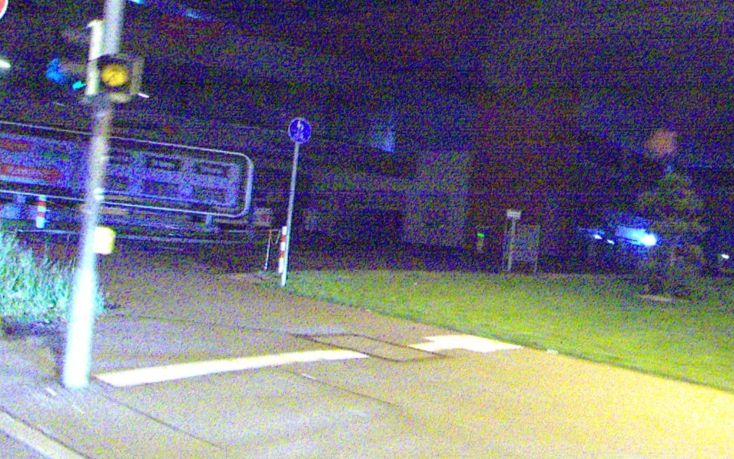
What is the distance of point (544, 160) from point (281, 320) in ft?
133

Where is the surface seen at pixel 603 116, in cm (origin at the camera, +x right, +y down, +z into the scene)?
(1581, -736, 4945)

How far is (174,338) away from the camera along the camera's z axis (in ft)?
27.6

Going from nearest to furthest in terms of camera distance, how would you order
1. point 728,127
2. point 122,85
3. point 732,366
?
1. point 122,85
2. point 732,366
3. point 728,127

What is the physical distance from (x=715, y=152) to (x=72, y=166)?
4736cm

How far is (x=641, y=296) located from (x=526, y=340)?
17.1ft

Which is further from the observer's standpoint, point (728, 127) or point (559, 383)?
point (728, 127)

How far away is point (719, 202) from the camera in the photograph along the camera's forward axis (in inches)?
2104

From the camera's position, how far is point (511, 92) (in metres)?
46.0

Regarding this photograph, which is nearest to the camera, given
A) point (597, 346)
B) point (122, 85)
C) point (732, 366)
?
point (122, 85)

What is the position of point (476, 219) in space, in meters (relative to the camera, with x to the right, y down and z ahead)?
(7.53, -0.69, 51.94)

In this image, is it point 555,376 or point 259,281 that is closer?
point 555,376

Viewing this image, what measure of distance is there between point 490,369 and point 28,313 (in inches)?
191

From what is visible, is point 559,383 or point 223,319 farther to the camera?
point 223,319

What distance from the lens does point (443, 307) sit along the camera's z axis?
12.3 metres

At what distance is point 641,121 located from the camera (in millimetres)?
49124

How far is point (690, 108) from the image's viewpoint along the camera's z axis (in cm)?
4366

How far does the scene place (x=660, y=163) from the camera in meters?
65.3

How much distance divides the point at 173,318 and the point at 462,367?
12.2 feet

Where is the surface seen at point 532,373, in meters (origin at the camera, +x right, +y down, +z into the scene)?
(1.76, 1.48, 7.95)

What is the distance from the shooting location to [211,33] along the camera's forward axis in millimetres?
49610

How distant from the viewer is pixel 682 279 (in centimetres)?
1341

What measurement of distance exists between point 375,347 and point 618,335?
3.77 m
